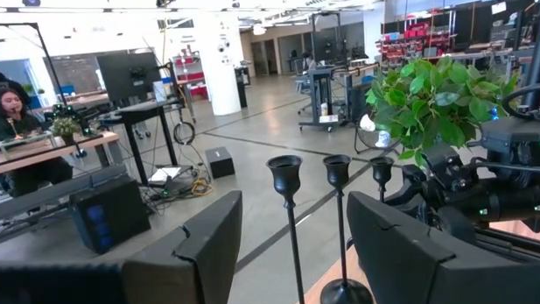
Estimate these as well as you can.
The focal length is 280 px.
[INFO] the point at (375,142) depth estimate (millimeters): 3467
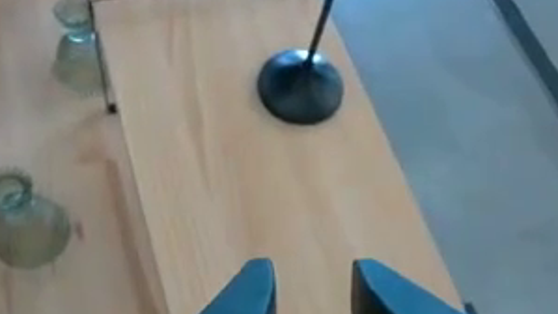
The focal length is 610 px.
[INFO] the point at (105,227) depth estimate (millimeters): 564
